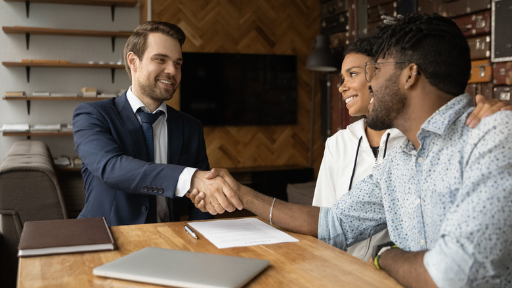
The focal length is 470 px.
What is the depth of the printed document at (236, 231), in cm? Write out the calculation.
Endpoints: (187, 223), (298, 241)
True span ≈ 33.6 cm
Span in pixels = √((298 − 187)² + (241 − 223)²) = 112 px
Distance from the camera = focal length × true span / span in pixels = 470 × 33.6 / 112 = 141.0 cm
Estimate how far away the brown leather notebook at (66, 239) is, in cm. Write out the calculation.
Endpoints: (19, 240), (111, 233)
True span ≈ 24.4 cm
Span in pixels = √((111 − 19)² + (240 − 233)²) = 92 px
Distance from the camera = focal length × true span / span in pixels = 470 × 24.4 / 92 = 124.7 cm
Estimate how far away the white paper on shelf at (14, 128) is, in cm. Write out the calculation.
Endpoints: (0, 129), (29, 128)
True span ≈ 30.8 cm
Span in pixels = √((29 − 0)² + (129 − 128)²) = 29 px
Distance from the camera = focal length × true span / span in pixels = 470 × 30.8 / 29 = 499.2 cm
